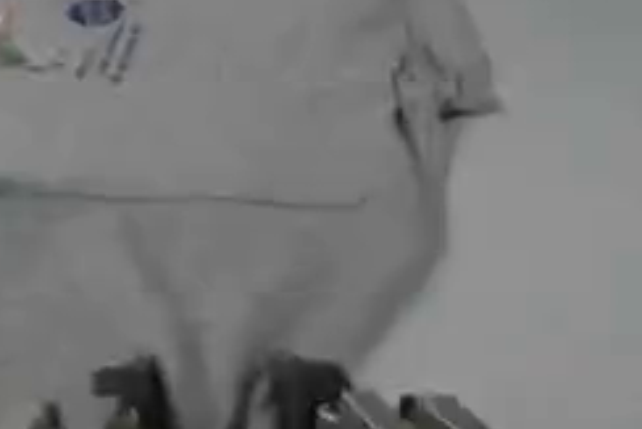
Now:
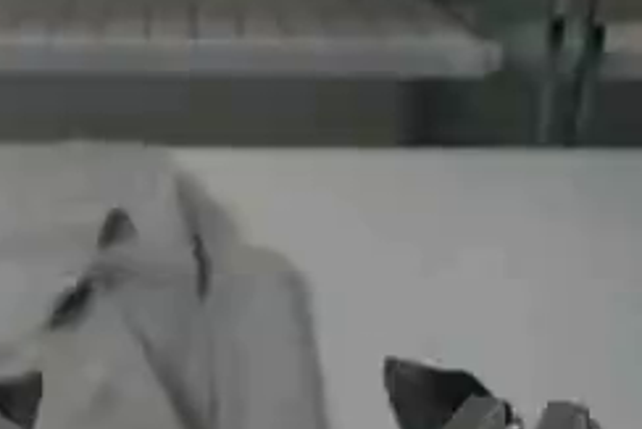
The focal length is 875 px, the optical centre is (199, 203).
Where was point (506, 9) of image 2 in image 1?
out of view
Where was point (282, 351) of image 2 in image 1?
[447, 22]
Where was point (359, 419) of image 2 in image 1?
[496, 47]
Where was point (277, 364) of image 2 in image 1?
[445, 26]
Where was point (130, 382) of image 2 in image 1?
[355, 29]
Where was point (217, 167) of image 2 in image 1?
out of view
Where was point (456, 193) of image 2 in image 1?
out of view
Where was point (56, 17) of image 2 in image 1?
out of view
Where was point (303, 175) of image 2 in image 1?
out of view
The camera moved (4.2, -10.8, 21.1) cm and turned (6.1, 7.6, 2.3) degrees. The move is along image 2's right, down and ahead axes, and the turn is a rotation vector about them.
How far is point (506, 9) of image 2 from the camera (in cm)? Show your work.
Match in image 1: out of view, so can't triangulate
Depth ≈ 108.8 cm
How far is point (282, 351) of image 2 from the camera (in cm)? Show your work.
Match in image 1: (447, 22)
Lens distortion: small
With the camera's turn undone = (447, 22) rotated by (-6.1, -7.6, -2.3) degrees = (317, 114)
Parallax in y = 114 - 351 = -237 px
Pixels from centre = 114 - 203 = -89 px
Depth = (focal length × move down - pixels from centre × move ahead) / parallax = (875 × (-10.8) - (-89) × 21.1) / (-237) = (-9450 - (-1877.9)) / (-237) = -7572.1 / (-237) = 31.9 cm
